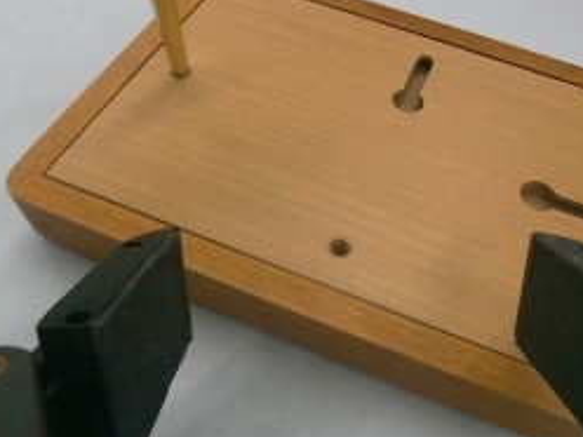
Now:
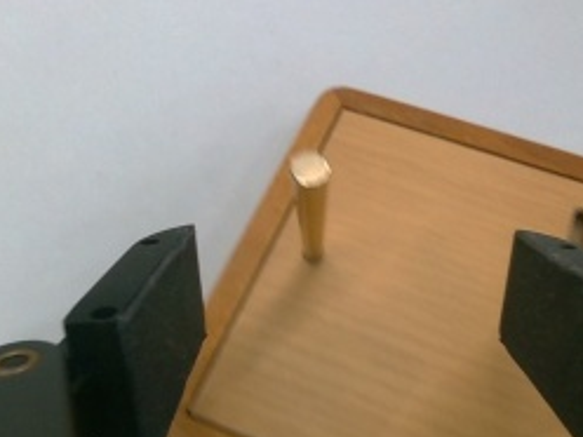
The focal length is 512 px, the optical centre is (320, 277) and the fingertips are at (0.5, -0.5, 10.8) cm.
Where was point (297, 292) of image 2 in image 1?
[161, 98]
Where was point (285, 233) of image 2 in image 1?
[157, 55]
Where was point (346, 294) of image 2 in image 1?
[211, 102]
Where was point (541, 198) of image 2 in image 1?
[391, 46]
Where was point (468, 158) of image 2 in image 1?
[331, 15]
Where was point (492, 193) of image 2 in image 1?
[348, 40]
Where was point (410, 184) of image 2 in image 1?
[277, 29]
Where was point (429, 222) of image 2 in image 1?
[290, 56]
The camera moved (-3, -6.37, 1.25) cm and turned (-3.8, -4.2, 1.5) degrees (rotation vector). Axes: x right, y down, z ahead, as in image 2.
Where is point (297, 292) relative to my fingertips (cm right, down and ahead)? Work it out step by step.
In image 1: (161, 98)
Lens distortion: small
With the camera's turn undone = (161, 98) rotated by (3.8, 4.2, -1.5) degrees = (193, 67)
Shift in y = 67 - 292 = -225 px
Pixels from centre = 67 - 277 = -210 px
Depth = (focal length × move down - pixels from centre × move ahead) / shift = (512 × (-6.37) - (-210) × 1.25) / (-225) = (-3261.44 - (-262.5)) / (-225) = -2998.94 / (-225) = 13.3 cm
Right of the camera = (x - centre x) × depth / focal length = (297 - 320) × 13.3 / 512 = -0.6 cm
Down from the camera = (y - centre y) × depth / focal length = (292 - 277) × 13.3 / 512 = 0.4 cm
From the fingertips = (right, down, depth) - fingertips = (-0.6, 0.4, 13.3) - (0.5, -0.5, 10.8) = (-1.1, 0.9, 2.5) cm
Between the fingers? no
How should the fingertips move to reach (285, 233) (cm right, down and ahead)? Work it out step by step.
In image 1: (157, 55)
Lens distortion: small
With the camera's turn undone = (157, 55) rotated by (3.8, 4.2, -1.5) degrees = (187, 23)
Shift in y = 23 - 233 = -210 px
Pixels from centre = 23 - 277 = -254 px
Depth = (focal length × move down - pixels from centre × move ahead) / shift = (512 × (-6.37) - (-254) × 1.25) / (-210) = (-3261.44 - (-317.5)) / (-210) = -2943.94 / (-210) = 14.0 cm
Right of the camera = (x - centre x) × depth / focal length = (285 - 320) × 14.0 / 512 = -1.0 cm
Down from the camera = (y - centre y) × depth / focal length = (233 - 277) × 14.0 / 512 = -1.2 cm
From the fingertips = (right, down, depth) - fingertips = (-1.0, -1.2, 14.0) - (0.5, -0.5, 10.8) = (-1.5, -0.7, 3.2) cm
Between the fingers? no
